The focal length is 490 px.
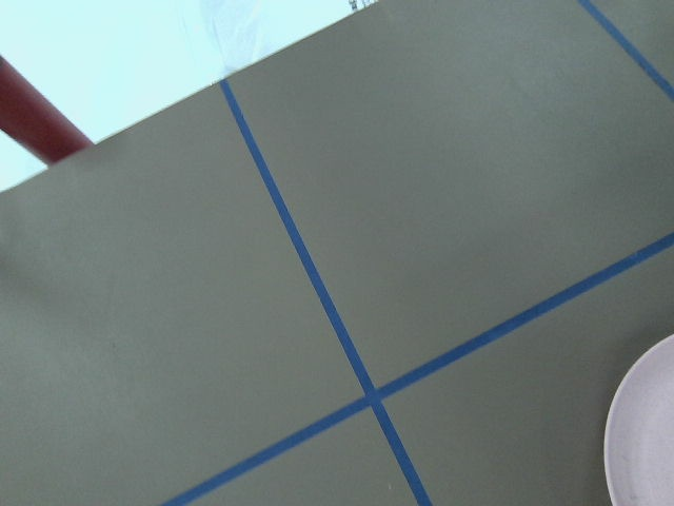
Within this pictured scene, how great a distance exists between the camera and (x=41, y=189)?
1.866 feet

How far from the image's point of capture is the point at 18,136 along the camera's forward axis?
0.55 metres

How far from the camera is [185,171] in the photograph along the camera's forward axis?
54.6 centimetres

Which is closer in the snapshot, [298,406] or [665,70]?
[298,406]

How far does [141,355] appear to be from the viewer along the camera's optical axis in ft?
1.57

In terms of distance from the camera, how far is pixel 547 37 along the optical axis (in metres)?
0.54

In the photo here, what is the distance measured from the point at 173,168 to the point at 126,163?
59 millimetres

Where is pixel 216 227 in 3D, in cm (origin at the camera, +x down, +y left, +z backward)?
(-3.0, 12.8, -51.7)

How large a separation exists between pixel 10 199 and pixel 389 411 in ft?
1.62

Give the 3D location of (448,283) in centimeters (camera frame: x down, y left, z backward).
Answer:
(2.5, -10.4, -45.9)

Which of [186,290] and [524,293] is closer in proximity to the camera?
[524,293]

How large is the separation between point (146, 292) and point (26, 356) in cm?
13.8

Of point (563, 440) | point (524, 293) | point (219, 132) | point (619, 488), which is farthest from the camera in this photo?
point (219, 132)

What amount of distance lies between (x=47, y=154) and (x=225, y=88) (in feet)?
0.74

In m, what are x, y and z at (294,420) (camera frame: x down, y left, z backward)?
(0.146, 0.039, -0.437)

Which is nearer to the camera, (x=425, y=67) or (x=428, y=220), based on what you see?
(x=428, y=220)

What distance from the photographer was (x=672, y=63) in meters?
0.50

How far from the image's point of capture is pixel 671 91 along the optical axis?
0.49 meters

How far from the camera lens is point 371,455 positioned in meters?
0.42

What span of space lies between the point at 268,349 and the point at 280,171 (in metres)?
0.19

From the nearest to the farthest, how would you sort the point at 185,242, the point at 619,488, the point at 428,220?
the point at 619,488, the point at 428,220, the point at 185,242

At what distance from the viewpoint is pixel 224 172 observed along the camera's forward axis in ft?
1.77

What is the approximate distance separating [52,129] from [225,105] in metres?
0.20
